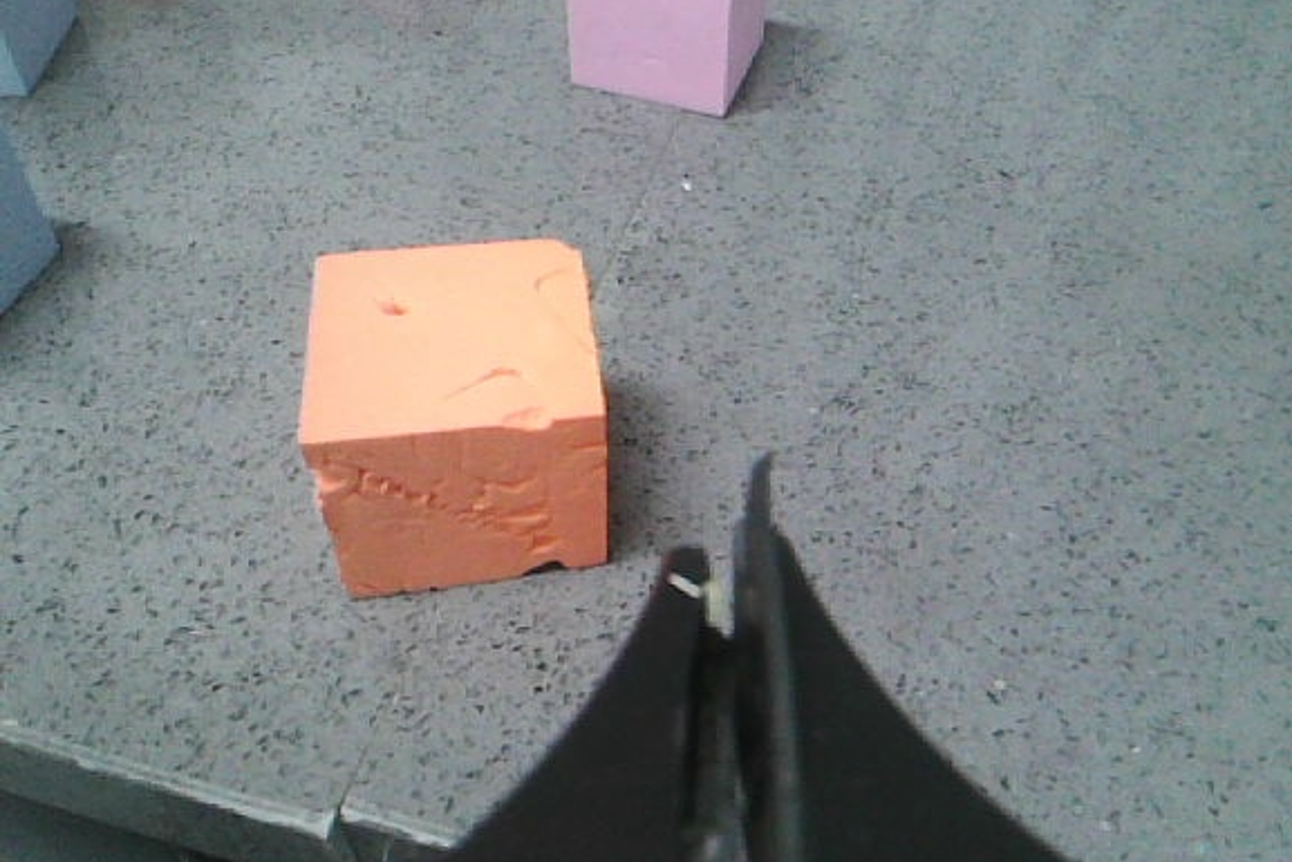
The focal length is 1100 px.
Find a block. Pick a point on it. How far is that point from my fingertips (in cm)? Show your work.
Where the fingertips would meet: pixel (737, 628), depth: about 11.7 cm
Block: pixel (455, 408), depth: about 23.5 cm
Ahead = object depth - fingertip depth = 23.5 - 11.7 = 11.8 cm
Right of the fingertips: about -5.7 cm
Down from the fingertips: about -1.4 cm
Straight-line distance = sqrt(ahead^2 + right^2 + down^2) = sqrt(11.8^2 + (-5.7)^2 + (-1.4)^2) = 13.2 cm
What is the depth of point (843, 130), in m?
0.423
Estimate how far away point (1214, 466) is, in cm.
31.5
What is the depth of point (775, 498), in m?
0.297
